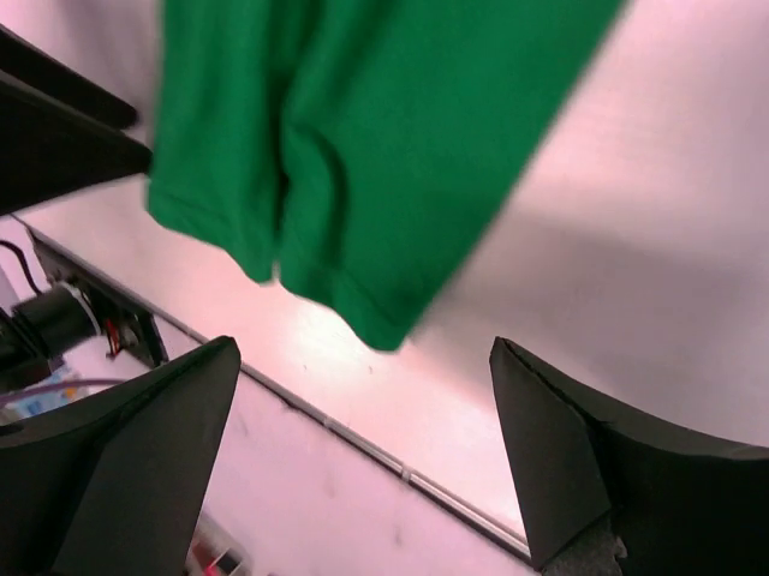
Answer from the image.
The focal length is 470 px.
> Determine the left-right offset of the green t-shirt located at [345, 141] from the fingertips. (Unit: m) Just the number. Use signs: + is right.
-0.010
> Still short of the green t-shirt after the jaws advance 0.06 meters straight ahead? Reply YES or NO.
YES
